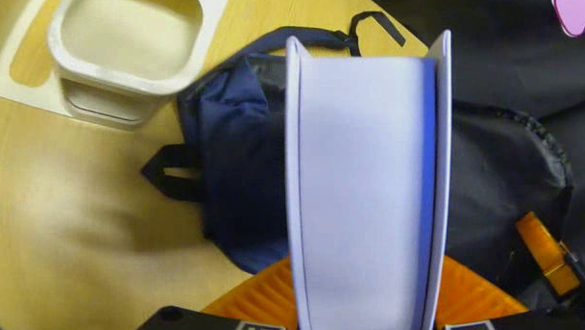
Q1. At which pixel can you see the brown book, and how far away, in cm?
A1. Not found

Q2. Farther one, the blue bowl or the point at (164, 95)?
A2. Not in this picture

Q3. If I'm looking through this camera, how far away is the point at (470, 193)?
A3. 25.0 cm

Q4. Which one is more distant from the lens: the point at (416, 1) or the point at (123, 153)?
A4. The point at (416, 1)

